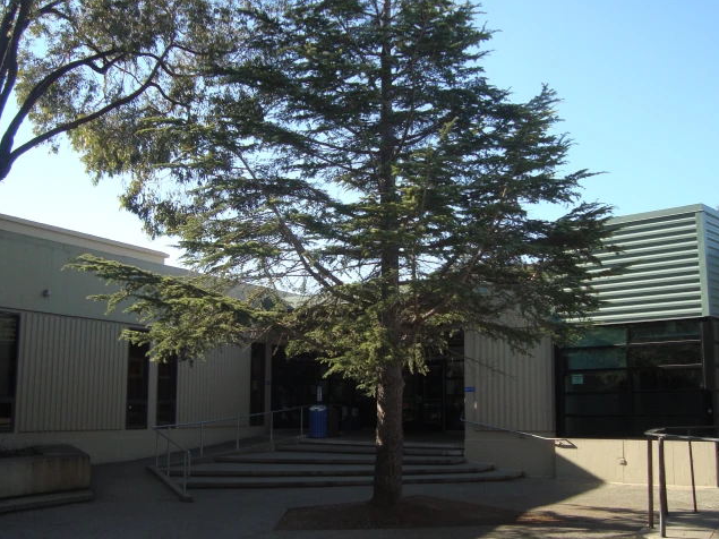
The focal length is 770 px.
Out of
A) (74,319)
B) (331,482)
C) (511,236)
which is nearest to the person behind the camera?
(511,236)

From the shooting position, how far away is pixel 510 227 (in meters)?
9.94

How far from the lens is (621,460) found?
570 inches

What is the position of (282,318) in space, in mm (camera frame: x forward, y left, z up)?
(10665, 1071, -685)

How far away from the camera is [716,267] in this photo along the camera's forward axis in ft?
48.7

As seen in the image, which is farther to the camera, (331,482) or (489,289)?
(331,482)

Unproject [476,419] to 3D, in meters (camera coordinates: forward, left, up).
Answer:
(16.56, -2.52, -3.24)

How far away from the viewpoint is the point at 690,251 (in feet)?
48.5

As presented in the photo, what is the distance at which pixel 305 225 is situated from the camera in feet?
32.4

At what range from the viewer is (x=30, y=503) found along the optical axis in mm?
11228

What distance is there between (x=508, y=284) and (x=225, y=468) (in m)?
7.75

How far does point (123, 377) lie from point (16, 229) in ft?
24.5

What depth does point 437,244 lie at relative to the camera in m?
9.66

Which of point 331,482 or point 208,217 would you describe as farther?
point 331,482

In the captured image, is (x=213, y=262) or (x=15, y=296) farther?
(x=15, y=296)

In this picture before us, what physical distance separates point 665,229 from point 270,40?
875cm

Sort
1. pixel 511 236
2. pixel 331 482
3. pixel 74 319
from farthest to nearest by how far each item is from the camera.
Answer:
pixel 74 319
pixel 331 482
pixel 511 236

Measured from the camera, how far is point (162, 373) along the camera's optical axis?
18737 mm

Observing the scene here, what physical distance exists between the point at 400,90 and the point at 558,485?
8143mm

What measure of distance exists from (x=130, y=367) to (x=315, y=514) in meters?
8.58

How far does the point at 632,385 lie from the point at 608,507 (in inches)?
171

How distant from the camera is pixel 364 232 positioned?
9380 mm

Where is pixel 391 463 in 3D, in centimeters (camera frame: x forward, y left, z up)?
(1086, -45, -275)
